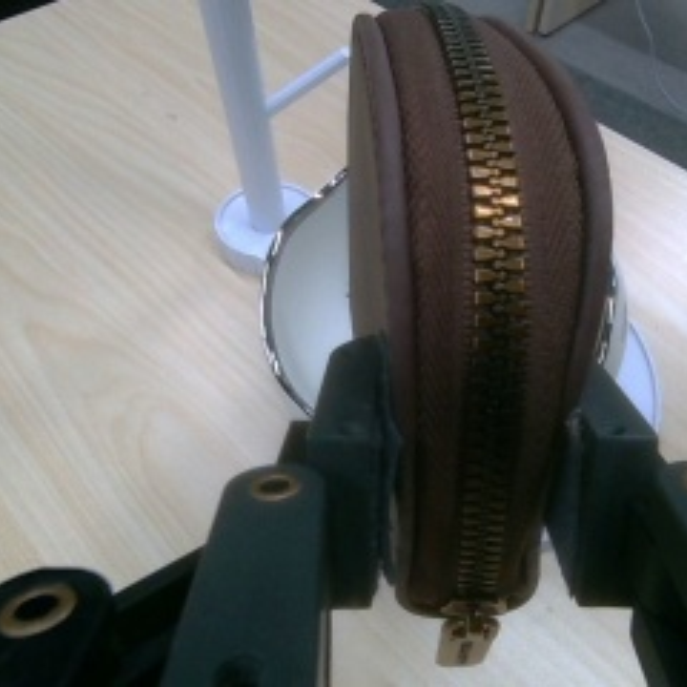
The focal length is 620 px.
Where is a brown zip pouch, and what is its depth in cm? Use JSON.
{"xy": [479, 161], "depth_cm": 7.2}
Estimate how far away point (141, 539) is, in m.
0.253
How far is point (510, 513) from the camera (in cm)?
8.3
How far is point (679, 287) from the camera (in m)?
0.344
